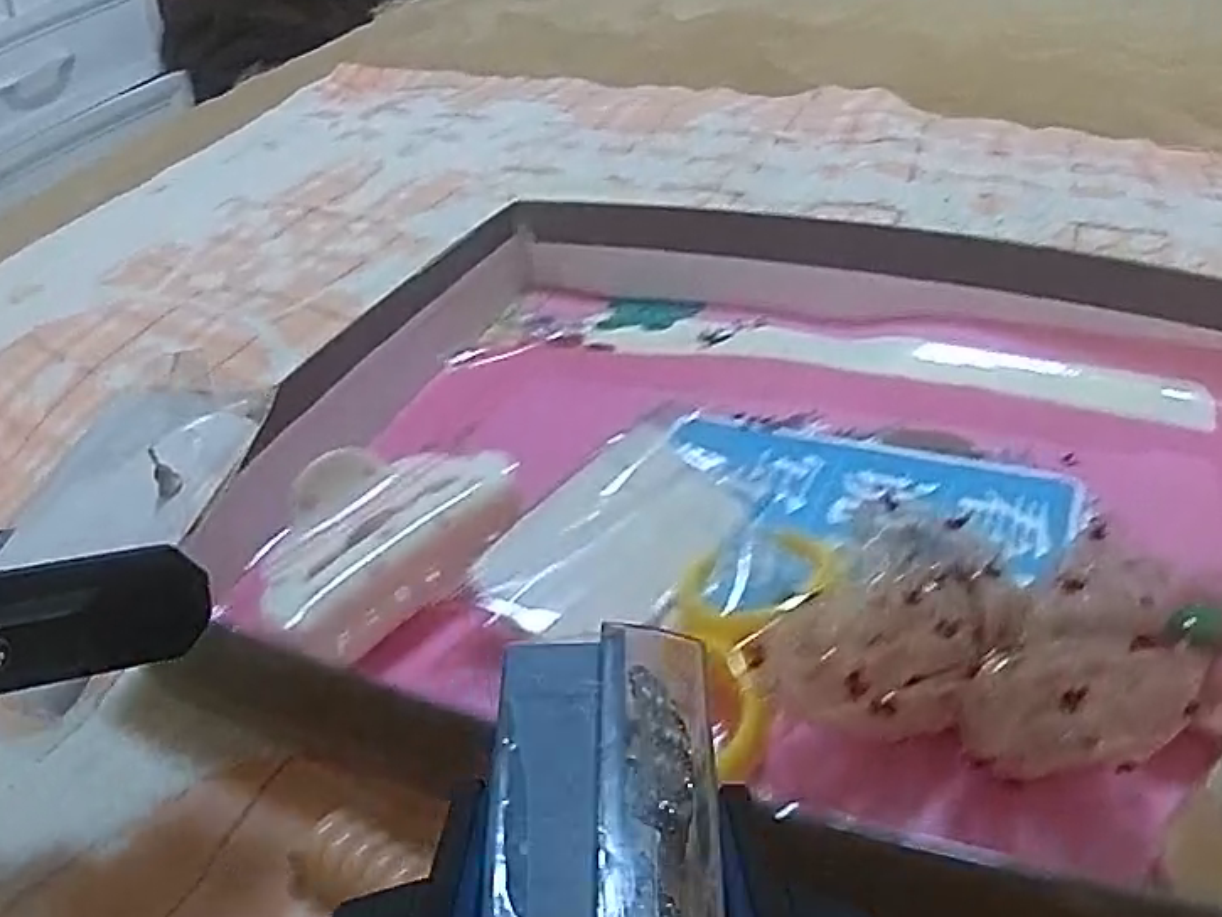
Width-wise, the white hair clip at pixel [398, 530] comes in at 5.2 centimetres.
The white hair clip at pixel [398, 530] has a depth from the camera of 24.9 centimetres.
